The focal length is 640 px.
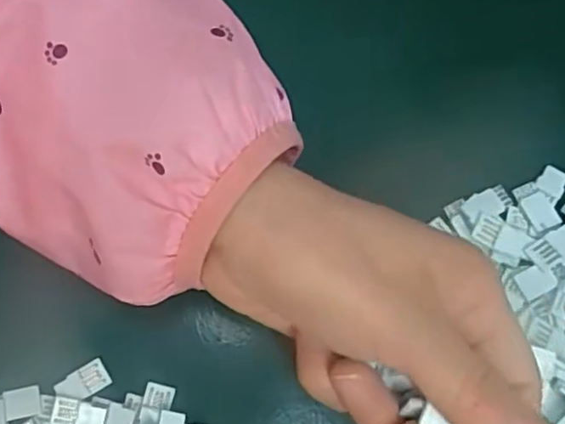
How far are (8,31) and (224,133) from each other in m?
0.074

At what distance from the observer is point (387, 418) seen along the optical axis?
21.6 cm

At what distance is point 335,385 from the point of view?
0.214m

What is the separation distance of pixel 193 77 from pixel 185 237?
0.049m

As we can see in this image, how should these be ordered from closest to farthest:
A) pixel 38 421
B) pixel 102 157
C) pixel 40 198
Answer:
1. pixel 102 157
2. pixel 40 198
3. pixel 38 421

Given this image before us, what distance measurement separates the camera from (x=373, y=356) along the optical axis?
0.193 meters

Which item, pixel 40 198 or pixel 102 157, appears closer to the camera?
pixel 102 157

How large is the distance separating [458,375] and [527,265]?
97 millimetres

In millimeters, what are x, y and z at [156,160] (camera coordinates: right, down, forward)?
(-36, -15, 178)

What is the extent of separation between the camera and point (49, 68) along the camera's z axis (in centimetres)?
18.3

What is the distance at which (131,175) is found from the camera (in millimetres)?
181

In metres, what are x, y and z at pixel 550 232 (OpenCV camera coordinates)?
(0.107, 0.008, 0.270)

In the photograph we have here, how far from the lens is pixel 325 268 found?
0.185 m

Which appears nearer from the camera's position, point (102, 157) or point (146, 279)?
point (102, 157)

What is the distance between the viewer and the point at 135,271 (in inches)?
7.86

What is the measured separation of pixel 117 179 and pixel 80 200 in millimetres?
15

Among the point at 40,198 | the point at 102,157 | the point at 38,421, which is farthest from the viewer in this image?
the point at 38,421

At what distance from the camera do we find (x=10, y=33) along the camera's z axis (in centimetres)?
18.7

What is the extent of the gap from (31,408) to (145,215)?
11.5cm

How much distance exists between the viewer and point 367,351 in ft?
0.635

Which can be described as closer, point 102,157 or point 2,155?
point 102,157

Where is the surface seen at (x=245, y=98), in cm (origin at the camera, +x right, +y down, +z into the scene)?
(-1.2, -3.4, 19.2)

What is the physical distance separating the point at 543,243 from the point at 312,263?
0.419 feet
